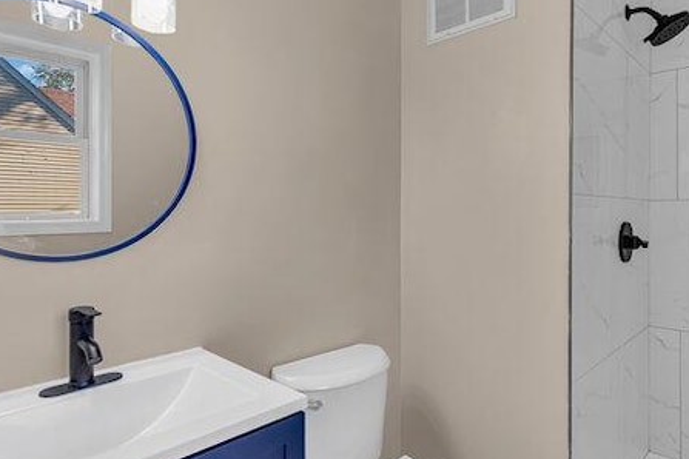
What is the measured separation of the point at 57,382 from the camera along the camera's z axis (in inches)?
45.9

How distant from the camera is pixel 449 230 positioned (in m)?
1.81

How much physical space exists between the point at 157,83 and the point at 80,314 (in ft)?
1.98

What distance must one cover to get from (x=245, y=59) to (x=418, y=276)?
41.3 inches

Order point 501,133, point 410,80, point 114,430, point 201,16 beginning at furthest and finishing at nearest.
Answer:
1. point 410,80
2. point 501,133
3. point 201,16
4. point 114,430

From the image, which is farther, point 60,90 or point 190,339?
point 190,339

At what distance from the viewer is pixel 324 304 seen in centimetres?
171

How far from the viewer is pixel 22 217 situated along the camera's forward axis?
1.11 meters

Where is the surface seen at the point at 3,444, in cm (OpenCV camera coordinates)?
(-66, 42, 101)

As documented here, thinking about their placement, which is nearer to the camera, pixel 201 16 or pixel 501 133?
pixel 201 16

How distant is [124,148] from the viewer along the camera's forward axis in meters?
1.24

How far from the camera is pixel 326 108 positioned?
5.52ft

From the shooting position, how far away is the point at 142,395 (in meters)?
1.19

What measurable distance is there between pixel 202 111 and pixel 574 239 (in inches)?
46.9

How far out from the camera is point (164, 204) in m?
1.30

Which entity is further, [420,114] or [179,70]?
[420,114]

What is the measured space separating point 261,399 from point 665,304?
1.99 meters

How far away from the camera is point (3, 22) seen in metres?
1.07

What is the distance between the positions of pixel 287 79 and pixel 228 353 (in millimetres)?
879

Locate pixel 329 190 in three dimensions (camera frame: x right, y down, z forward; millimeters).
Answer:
(-51, -143, 1706)

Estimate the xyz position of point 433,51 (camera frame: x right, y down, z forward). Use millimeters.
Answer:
(356, -705, 1829)

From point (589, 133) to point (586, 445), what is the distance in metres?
1.05

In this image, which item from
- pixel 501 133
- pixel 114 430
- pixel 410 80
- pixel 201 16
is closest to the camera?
pixel 114 430
